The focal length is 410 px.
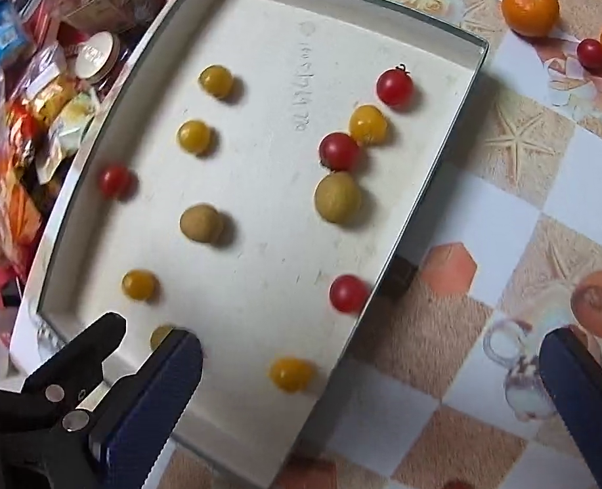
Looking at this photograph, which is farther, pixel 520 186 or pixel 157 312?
pixel 157 312

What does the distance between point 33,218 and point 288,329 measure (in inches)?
14.65

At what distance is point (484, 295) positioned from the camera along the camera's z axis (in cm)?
21.2

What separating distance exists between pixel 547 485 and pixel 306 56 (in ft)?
1.068

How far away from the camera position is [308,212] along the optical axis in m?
0.237

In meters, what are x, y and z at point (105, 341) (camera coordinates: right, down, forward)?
(-0.077, 0.038, 0.141)

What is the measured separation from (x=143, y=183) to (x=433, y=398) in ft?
0.778

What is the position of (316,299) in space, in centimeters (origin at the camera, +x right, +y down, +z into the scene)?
(0.8, 3.2, 23.4)

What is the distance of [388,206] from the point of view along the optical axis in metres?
0.226

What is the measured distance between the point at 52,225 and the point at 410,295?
0.293 meters

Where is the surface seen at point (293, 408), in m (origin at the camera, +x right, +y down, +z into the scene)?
(-0.007, 0.101, 0.236)

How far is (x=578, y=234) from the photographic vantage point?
0.648 ft

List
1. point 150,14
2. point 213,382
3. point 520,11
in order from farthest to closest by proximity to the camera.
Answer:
point 150,14, point 213,382, point 520,11

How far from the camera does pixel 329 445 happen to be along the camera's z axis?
232 millimetres

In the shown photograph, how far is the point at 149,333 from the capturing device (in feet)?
0.867

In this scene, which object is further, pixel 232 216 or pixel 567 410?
pixel 232 216

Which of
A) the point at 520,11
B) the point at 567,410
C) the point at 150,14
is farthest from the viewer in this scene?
the point at 150,14

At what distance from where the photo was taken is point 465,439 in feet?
0.689

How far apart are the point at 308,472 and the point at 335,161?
0.642 feet

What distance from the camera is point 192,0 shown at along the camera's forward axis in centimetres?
25.1

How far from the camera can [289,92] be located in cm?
24.5

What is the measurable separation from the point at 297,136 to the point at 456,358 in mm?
163

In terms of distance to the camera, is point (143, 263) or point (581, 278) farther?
point (143, 263)
